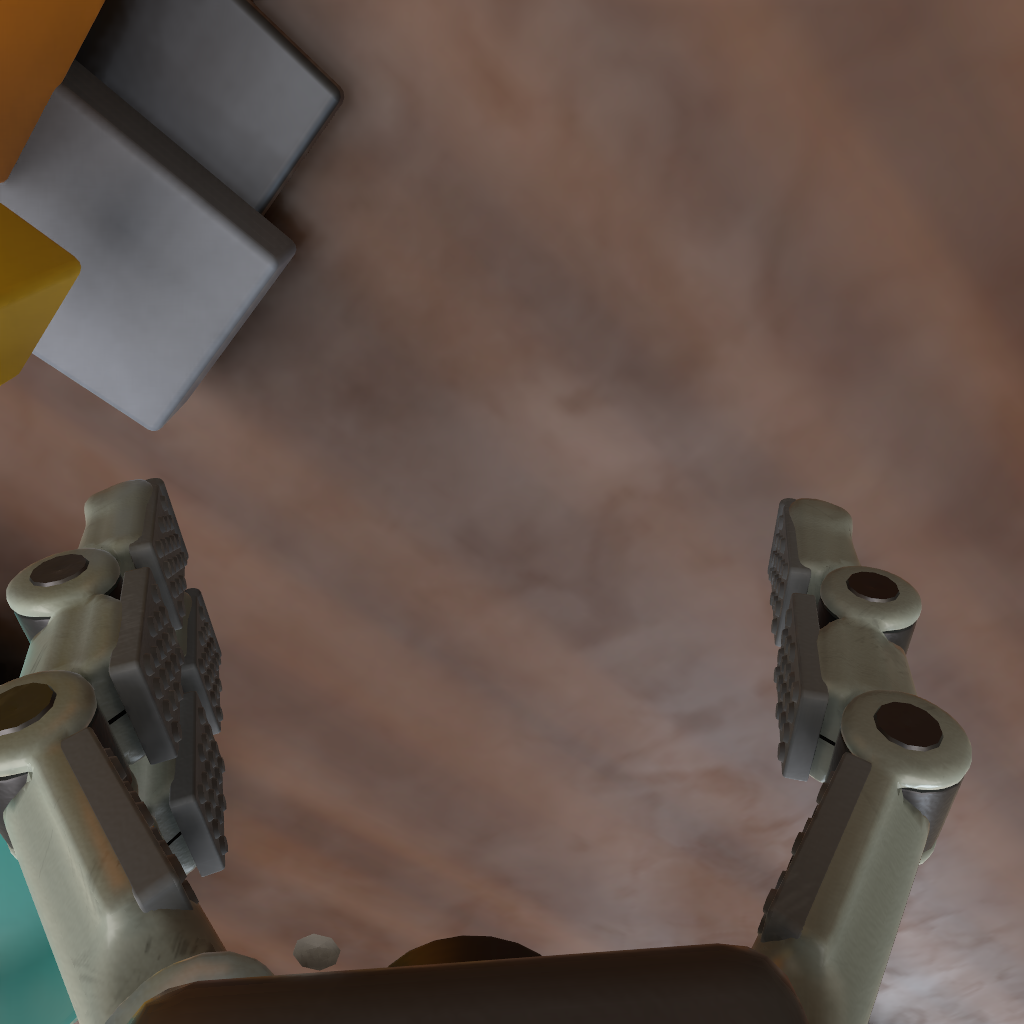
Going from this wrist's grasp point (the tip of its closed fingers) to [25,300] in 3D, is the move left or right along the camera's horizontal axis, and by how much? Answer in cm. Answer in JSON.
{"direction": "left", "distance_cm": 6.4}

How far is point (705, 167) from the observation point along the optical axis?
0.527 ft

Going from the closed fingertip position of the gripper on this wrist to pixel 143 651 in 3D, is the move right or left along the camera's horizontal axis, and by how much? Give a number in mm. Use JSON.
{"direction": "left", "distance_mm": 43}

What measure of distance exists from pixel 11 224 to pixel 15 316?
17mm

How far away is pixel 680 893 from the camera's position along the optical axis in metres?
0.309

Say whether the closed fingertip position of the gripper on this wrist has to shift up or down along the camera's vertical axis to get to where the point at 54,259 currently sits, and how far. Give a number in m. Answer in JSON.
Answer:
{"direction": "up", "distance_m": 0.047}

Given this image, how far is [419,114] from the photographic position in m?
0.153

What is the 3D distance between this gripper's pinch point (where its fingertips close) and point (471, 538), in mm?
64

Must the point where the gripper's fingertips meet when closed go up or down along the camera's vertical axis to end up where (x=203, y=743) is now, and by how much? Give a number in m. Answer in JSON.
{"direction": "down", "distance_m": 0.029}

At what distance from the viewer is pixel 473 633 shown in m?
0.228

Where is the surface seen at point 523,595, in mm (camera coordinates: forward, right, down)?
(221, 4, 26)

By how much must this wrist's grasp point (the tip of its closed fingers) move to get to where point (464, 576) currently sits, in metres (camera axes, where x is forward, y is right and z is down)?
(0.071, -0.009, 0.011)

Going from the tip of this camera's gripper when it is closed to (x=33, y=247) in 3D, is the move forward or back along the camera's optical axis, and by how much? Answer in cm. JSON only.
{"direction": "back", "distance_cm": 4.0}

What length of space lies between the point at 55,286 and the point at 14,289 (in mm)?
11

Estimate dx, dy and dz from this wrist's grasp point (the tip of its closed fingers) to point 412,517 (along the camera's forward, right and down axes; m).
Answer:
(0.059, -0.024, -0.007)

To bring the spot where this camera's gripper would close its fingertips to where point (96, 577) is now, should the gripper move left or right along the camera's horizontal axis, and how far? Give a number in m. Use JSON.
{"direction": "left", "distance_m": 0.056}

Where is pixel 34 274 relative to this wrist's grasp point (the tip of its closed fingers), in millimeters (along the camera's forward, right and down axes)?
(-44, -63, -43)

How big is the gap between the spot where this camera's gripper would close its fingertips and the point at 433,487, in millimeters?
59

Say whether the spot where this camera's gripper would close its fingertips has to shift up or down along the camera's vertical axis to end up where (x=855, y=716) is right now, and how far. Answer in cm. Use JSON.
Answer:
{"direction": "down", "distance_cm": 1.8}
